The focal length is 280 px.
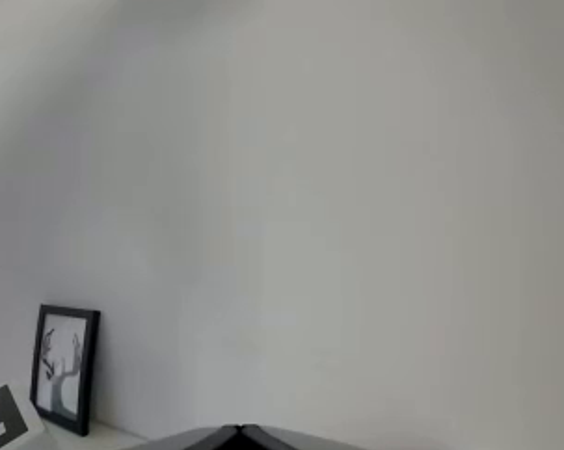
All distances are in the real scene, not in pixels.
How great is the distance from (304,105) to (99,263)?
38.2cm

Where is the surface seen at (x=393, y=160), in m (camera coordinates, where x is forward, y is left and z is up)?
(0.329, -0.130, 0.077)

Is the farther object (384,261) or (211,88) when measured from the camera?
(211,88)

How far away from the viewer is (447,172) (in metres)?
0.315

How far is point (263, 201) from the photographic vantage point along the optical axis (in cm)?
35.2

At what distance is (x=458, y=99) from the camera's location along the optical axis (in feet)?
1.072

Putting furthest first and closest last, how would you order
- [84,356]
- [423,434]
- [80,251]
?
1. [80,251]
2. [84,356]
3. [423,434]

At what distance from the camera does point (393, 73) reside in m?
0.349

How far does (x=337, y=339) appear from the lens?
303 millimetres

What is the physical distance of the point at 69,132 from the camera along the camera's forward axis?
0.462m

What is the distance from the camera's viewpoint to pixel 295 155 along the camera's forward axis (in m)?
0.355

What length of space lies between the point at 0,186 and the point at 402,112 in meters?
0.841

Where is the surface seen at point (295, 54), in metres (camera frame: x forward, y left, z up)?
(0.380, -0.022, 0.237)

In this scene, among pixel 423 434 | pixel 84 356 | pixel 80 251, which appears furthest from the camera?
pixel 80 251

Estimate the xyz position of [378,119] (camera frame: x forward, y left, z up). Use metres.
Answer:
(0.342, -0.117, 0.129)

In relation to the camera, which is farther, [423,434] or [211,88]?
[211,88]

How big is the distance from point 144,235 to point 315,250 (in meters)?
0.244

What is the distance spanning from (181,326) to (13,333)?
45.5 centimetres

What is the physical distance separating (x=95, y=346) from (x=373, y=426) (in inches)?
16.55

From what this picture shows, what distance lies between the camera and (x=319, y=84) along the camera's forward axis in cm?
36.5

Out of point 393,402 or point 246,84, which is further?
point 246,84

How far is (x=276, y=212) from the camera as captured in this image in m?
0.346

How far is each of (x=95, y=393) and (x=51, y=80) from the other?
0.692m
